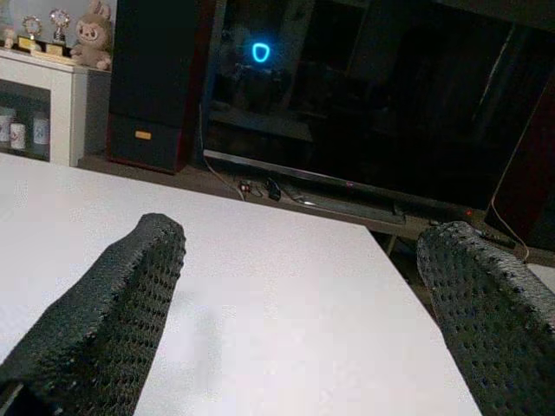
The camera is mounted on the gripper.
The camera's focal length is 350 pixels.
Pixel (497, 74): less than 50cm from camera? Nope.
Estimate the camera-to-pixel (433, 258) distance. 9.7cm.
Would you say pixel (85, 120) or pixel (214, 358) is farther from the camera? Pixel (85, 120).
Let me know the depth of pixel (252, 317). 37.4cm.
